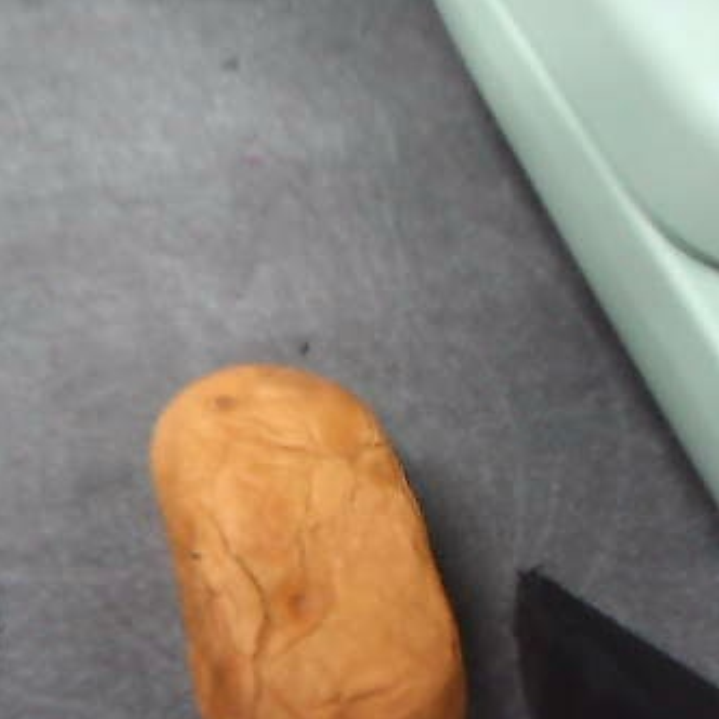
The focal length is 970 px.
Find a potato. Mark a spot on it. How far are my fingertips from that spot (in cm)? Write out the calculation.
Where the fingertips would meet: at (261, 608), depth ≈ 12.3 cm
Potato: at (325, 657), depth ≈ 16.4 cm
Ahead = object depth − fingertip depth = 16.4 − 12.3 = 4.1 cm
Right of the fingertips ≈ 1.1 cm
Down from the fingertips ≈ 1.8 cm
Distance = √(ahead² + right² + down²) = √(4.1² + 1.1² + 1.8²) = 4.6 cm
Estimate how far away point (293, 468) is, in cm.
18.3
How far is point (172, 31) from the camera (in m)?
0.316
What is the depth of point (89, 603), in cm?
21.5
